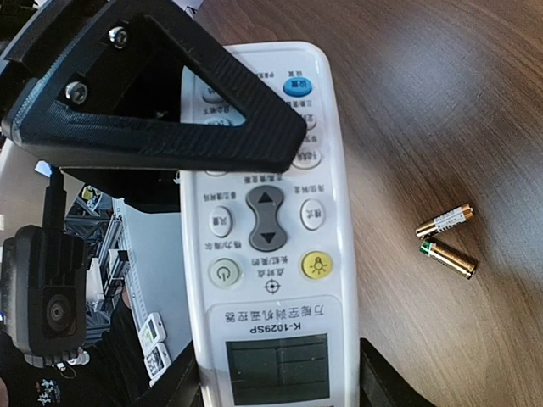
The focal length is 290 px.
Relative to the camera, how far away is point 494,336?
142 mm

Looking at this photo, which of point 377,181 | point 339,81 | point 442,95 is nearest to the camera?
point 442,95

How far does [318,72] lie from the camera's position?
3.24 inches

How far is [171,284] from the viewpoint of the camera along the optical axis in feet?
1.50

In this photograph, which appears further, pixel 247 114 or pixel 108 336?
pixel 108 336

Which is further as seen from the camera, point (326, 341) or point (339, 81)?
point (339, 81)

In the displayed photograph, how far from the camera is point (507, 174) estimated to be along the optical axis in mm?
147

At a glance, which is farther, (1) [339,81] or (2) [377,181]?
(1) [339,81]

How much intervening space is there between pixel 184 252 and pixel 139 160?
0.091ft

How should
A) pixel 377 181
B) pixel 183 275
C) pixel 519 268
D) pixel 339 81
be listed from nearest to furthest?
pixel 519 268 < pixel 377 181 < pixel 339 81 < pixel 183 275

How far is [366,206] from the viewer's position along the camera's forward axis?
0.23 m

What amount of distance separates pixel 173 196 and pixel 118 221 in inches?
27.01

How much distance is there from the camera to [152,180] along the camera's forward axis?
12.1cm

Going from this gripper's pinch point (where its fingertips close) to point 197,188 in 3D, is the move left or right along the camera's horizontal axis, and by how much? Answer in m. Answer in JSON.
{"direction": "left", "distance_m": 0.023}

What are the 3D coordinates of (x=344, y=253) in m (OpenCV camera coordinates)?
(0.019, 0.014, 0.076)

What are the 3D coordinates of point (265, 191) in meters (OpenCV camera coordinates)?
(-0.003, -0.003, 0.077)

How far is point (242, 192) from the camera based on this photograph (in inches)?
3.04

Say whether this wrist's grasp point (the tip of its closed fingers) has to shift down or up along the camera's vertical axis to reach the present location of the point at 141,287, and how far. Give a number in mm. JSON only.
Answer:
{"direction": "down", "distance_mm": 134}

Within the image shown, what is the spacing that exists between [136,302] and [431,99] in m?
0.69

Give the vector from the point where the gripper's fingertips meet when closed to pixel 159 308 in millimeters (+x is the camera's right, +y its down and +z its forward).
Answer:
(-226, 150, 405)

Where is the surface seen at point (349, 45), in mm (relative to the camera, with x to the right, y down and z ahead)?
(70, -148, 240)

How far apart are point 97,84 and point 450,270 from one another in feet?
0.72

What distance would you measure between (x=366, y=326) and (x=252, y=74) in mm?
213

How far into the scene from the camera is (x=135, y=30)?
71mm

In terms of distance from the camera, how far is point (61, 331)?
87mm

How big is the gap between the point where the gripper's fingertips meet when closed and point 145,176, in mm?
94

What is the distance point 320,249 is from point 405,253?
15.1 centimetres
